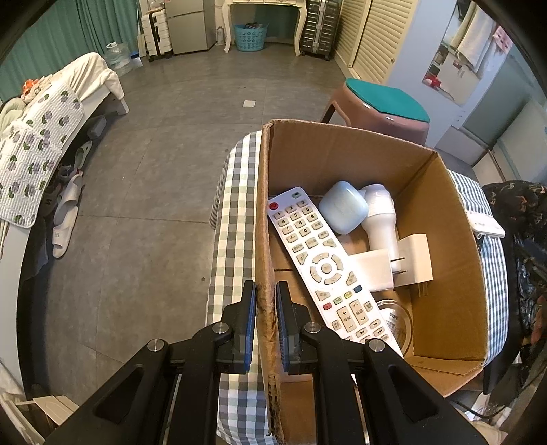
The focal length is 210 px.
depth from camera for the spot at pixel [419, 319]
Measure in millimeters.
About 178 mm.
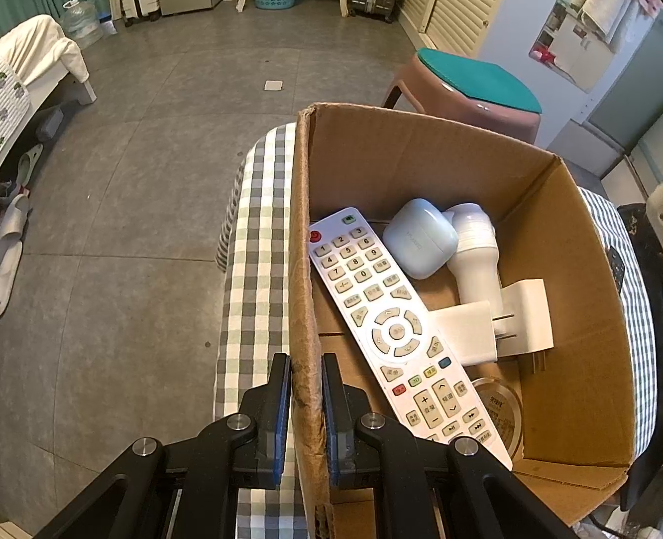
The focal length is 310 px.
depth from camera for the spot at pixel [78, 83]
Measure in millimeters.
About 842 mm.
